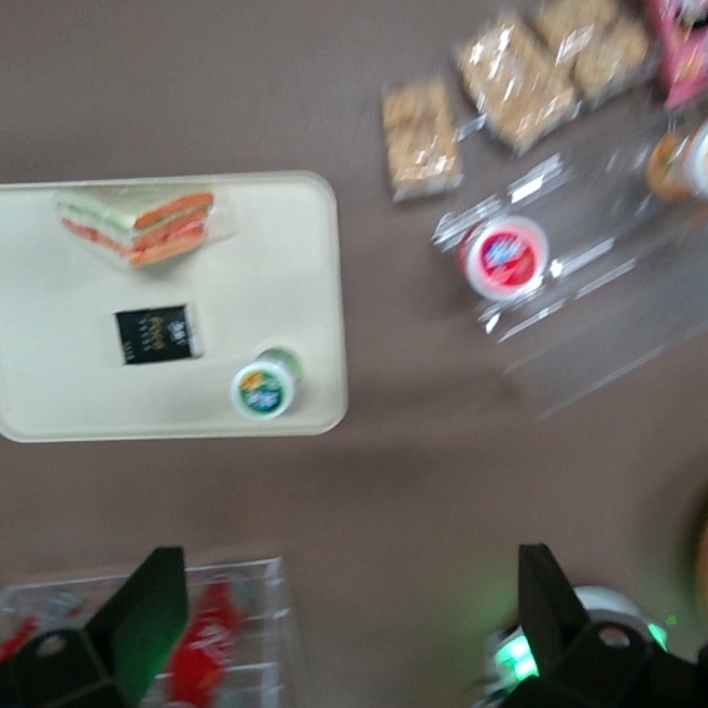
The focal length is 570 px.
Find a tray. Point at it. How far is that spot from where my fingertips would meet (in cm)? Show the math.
Where the fingertips would meet: at (357, 550), depth ≈ 15.5 cm
Tray: at (260, 288), depth ≈ 58.2 cm
Forward = object depth - fingertip depth = 58.2 - 15.5 = 42.7 cm
Right of the fingertips ≈ -12.6 cm
Down from the fingertips ≈ -12.1 cm
Distance = √(forward² + right² + down²) = √(42.7² + (-12.6)² + (-12.1)²) = 46.1 cm
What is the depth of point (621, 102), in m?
0.54
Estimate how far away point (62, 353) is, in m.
0.59
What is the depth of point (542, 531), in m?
0.65
